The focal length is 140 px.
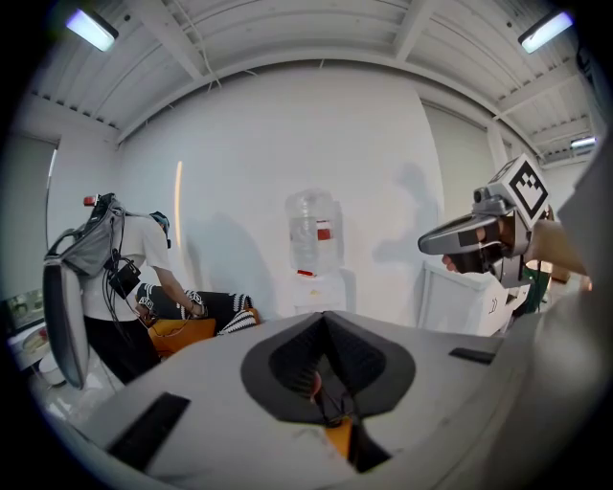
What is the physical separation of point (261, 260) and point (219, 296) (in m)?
0.47

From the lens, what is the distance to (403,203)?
96.3cm

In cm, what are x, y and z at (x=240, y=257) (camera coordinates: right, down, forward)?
(-55.0, 12.9, 100.8)

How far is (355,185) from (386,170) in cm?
27.5

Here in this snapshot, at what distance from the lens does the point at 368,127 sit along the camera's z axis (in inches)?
36.03

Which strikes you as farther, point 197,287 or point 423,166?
point 197,287

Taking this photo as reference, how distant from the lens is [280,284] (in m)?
1.02

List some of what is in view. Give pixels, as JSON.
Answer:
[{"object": "orange backpack", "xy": [341, 437]}]

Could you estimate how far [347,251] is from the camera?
1.00 m

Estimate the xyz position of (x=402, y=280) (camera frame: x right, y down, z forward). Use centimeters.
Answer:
(69.7, 31.8, 101.3)

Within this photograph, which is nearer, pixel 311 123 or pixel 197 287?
pixel 311 123

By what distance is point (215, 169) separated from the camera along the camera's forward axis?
95.8 centimetres

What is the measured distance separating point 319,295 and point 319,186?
0.71 meters

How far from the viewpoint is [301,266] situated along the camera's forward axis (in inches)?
29.64

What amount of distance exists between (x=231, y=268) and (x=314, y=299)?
0.72 metres

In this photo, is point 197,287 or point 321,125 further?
point 197,287

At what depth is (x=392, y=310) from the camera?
3.389 feet

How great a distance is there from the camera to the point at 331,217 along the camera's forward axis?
0.78 meters
